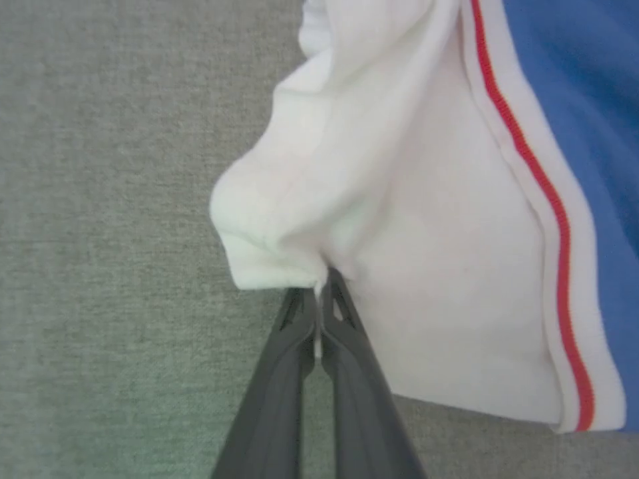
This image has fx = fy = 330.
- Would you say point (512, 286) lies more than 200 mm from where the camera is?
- no
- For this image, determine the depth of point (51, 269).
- 90 mm
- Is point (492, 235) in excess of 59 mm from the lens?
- yes
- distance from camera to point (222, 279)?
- 93 mm
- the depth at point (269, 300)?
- 93 mm
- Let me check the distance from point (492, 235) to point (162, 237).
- 99 mm
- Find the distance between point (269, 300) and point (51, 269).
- 61 mm
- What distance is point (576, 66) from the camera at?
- 104 mm
